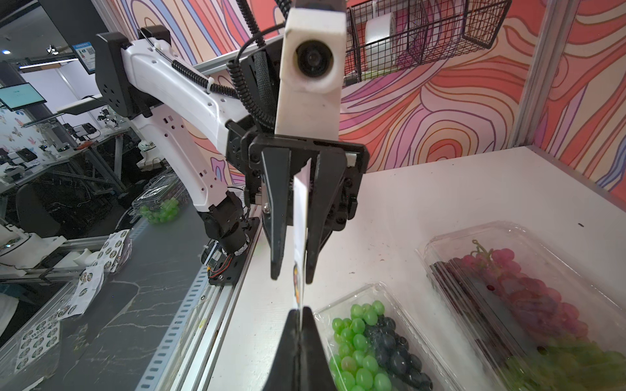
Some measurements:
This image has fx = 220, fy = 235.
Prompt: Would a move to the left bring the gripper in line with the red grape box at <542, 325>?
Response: no

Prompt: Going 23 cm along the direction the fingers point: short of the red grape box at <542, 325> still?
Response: no

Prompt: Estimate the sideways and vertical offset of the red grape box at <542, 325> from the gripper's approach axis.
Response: right: 27.9 cm, then down: 15.3 cm

